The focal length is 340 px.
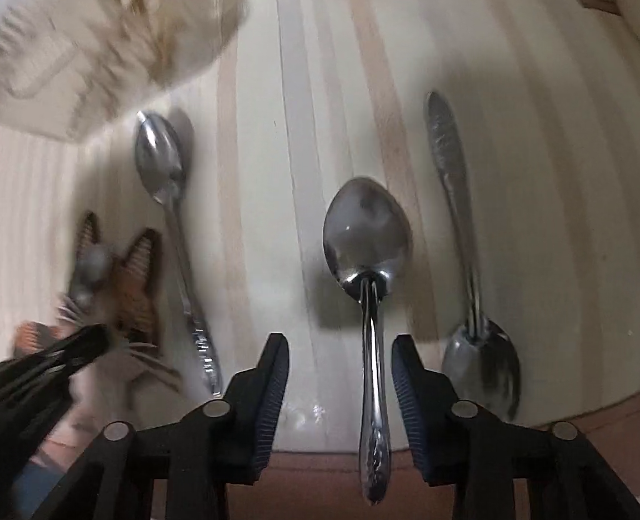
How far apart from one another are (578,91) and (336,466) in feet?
0.767

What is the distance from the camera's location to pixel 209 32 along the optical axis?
0.184 metres

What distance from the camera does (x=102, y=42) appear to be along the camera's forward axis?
0.125 meters

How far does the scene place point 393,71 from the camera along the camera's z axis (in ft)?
0.501

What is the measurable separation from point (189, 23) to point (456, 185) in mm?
214

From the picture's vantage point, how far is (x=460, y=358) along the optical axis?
13.6 cm

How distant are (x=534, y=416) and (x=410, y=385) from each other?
0.094 metres

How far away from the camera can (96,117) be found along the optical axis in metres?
0.189

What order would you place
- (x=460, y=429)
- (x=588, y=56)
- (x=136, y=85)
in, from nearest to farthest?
(x=460, y=429), (x=588, y=56), (x=136, y=85)

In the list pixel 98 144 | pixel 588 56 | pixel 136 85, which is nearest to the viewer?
pixel 588 56

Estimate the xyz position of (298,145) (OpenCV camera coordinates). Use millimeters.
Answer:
(-11, -57, 164)

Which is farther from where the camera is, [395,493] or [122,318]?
[122,318]

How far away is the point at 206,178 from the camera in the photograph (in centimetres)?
17.7

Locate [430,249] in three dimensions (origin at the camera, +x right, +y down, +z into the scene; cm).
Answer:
(4.9, -0.4, 14.5)

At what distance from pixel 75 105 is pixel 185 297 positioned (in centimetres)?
15.0

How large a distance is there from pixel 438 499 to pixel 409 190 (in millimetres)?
156

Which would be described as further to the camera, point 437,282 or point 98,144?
point 98,144

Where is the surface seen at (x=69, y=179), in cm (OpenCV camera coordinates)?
(-20.2, -6.3, 21.5)

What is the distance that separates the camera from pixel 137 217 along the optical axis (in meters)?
0.190

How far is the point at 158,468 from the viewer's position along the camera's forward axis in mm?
64

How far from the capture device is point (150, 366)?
0.183 m

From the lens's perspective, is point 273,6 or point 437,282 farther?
point 273,6

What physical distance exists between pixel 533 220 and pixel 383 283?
75 millimetres
